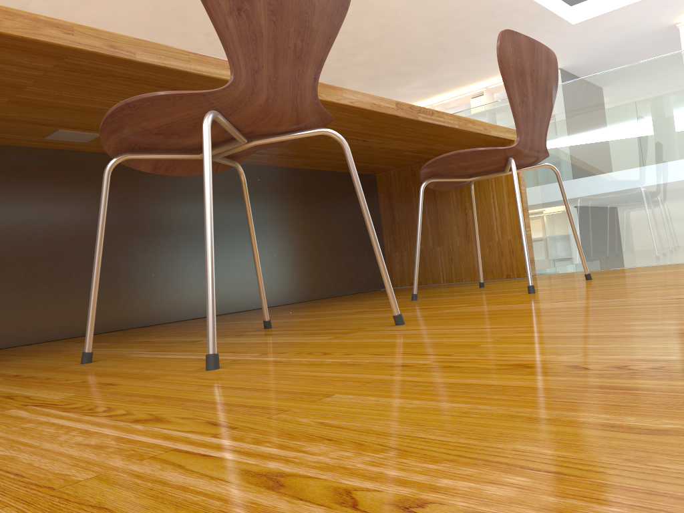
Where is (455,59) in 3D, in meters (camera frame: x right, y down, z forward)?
(1.53, -2.64, 7.96)

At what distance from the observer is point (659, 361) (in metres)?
0.51

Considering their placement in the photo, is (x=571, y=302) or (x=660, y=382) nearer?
(x=660, y=382)

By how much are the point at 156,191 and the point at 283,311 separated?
1.94 feet

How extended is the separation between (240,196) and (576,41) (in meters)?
6.96

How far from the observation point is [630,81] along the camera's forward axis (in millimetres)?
2248

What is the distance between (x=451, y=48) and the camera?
7.59 meters

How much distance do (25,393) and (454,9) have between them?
6.72 m

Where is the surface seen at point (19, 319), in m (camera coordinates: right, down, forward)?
(-0.89, 0.17, 1.63)

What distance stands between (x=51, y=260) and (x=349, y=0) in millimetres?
1159

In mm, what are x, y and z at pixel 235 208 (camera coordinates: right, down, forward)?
(-400, -182, 2223)

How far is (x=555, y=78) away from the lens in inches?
69.8

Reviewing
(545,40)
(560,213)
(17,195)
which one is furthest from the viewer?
(545,40)

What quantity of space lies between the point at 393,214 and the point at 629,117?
1.08 m

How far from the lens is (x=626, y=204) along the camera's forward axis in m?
2.27

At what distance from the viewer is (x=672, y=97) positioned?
216cm

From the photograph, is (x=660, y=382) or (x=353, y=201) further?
(x=353, y=201)

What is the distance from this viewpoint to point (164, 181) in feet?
6.59

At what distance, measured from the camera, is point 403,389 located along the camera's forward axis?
0.51 meters

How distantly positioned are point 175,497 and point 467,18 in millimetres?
7258

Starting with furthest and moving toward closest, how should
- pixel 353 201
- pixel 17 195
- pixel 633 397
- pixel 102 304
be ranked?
pixel 353 201, pixel 102 304, pixel 17 195, pixel 633 397

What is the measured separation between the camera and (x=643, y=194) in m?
2.24

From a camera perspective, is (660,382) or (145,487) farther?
(660,382)
